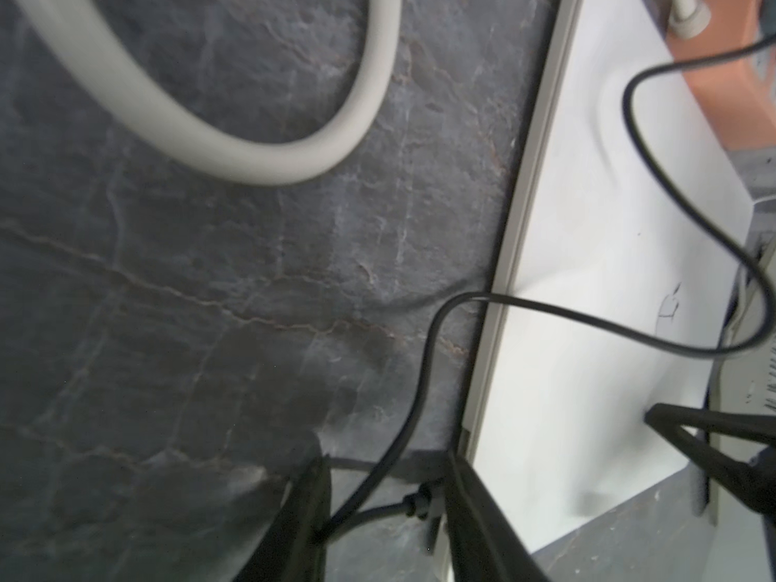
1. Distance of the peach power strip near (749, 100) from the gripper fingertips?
0.247 m
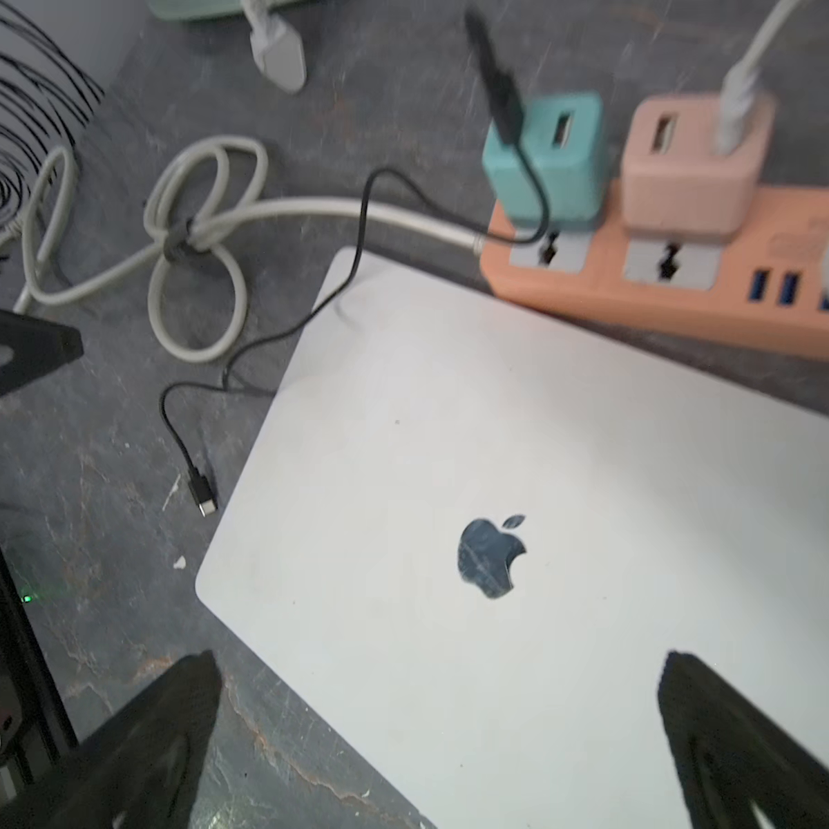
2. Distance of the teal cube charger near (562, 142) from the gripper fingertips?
0.159 m
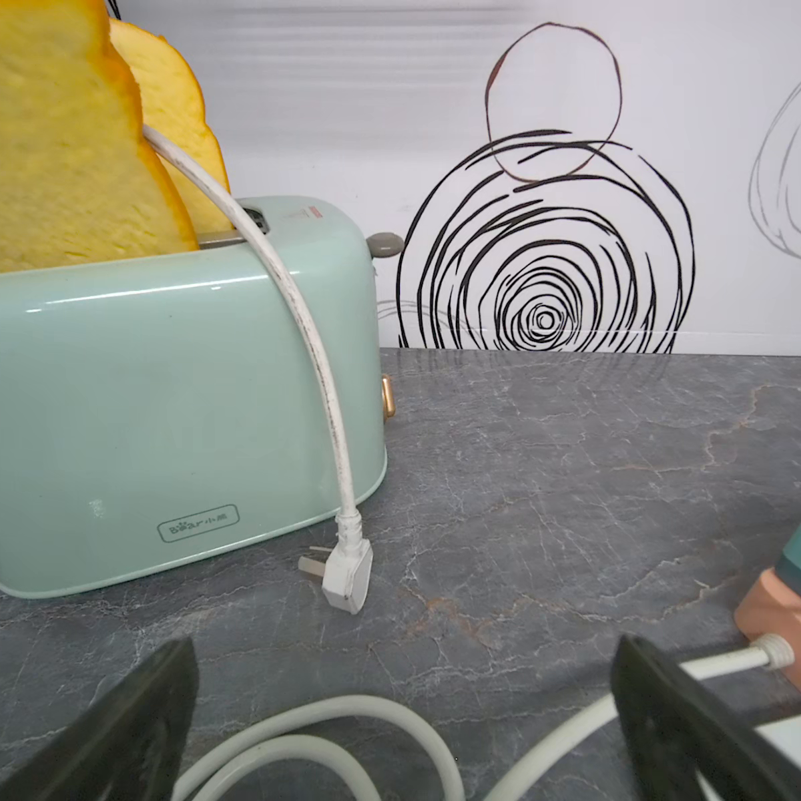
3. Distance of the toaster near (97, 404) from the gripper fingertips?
0.166 m
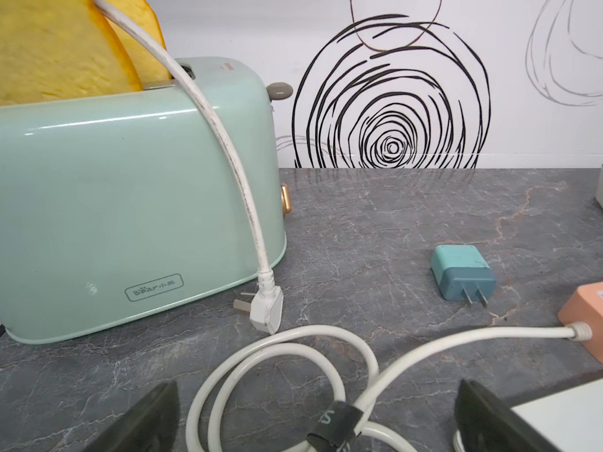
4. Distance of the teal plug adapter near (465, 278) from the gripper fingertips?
0.202 m
